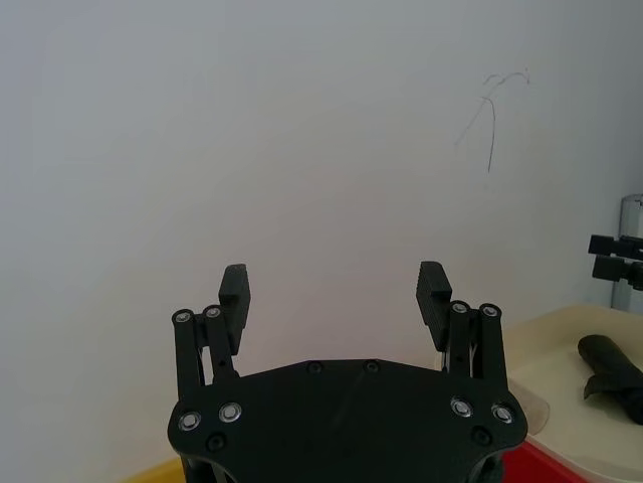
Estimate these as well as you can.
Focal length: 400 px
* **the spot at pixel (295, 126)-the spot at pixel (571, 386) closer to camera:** The spot at pixel (295, 126)
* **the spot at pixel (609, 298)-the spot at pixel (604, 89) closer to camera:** The spot at pixel (604, 89)
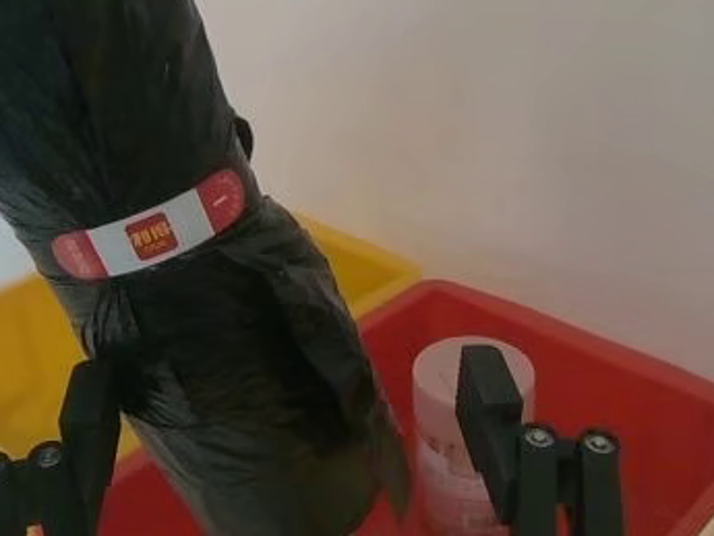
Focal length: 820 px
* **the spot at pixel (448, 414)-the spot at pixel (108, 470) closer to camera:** The spot at pixel (108, 470)
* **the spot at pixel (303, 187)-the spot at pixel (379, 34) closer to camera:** The spot at pixel (379, 34)
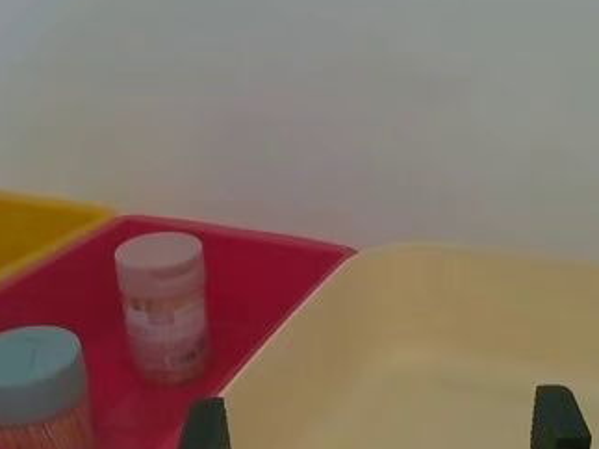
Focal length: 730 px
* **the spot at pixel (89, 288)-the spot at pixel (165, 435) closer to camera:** The spot at pixel (165, 435)
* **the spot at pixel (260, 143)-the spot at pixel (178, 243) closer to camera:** The spot at pixel (178, 243)
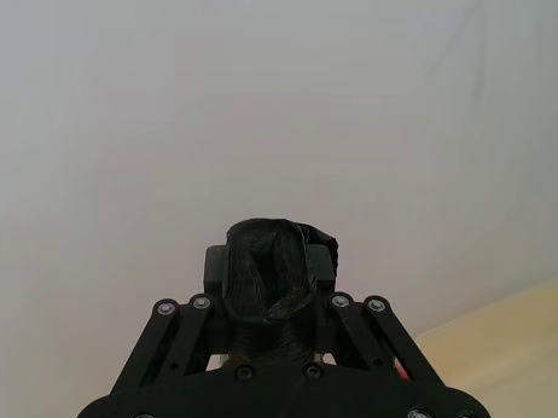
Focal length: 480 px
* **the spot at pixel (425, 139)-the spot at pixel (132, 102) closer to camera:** The spot at pixel (132, 102)
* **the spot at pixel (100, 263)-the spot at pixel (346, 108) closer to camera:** The spot at pixel (100, 263)
